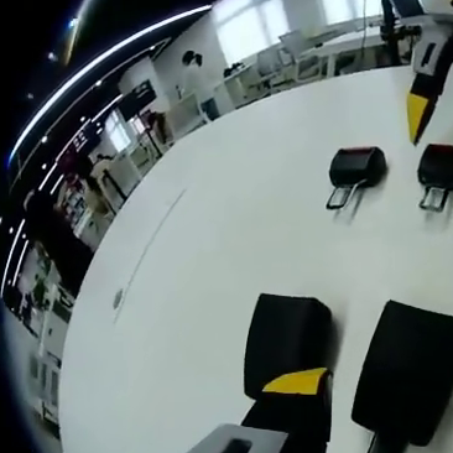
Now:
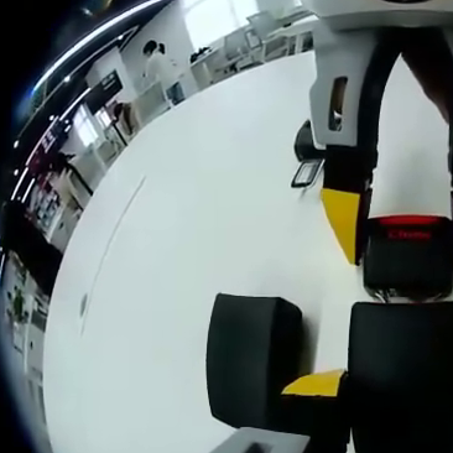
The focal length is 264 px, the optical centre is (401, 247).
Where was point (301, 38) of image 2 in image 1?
[333, 58]
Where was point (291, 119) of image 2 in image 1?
[325, 144]
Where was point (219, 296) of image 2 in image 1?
[262, 296]
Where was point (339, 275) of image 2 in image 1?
[365, 283]
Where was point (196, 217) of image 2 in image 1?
[237, 229]
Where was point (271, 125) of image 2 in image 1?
[306, 148]
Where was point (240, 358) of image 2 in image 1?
[276, 347]
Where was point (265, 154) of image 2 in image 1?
[301, 175]
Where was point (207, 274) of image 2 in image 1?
[248, 279]
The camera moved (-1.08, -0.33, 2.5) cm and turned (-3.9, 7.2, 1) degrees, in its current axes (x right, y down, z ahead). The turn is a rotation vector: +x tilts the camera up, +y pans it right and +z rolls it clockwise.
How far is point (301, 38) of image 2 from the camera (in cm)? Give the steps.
Same point in image 1: (333, 58)
Lens distortion: too large to triangulate
Estimated depth ≈ 145.1 cm
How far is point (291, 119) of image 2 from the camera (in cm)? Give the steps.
Same point in image 1: (325, 144)
Lens distortion: too large to triangulate
Estimated depth ≈ 27.0 cm
